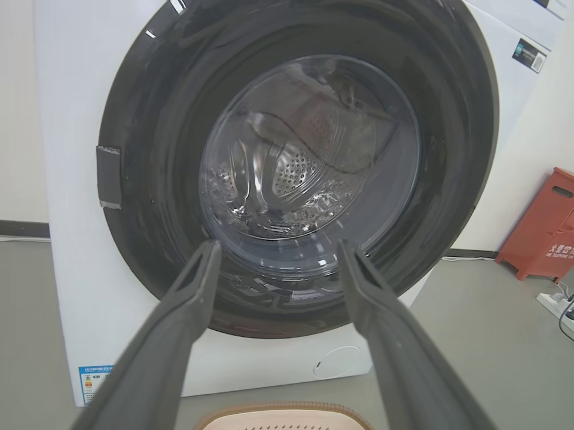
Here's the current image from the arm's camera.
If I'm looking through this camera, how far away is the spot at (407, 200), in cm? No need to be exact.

43 cm

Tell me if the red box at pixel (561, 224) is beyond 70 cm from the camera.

yep

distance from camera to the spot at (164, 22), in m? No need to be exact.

0.23 m

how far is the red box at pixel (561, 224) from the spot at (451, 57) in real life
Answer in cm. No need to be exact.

117 cm

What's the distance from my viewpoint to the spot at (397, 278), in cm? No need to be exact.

45 cm

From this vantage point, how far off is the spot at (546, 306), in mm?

1048 mm

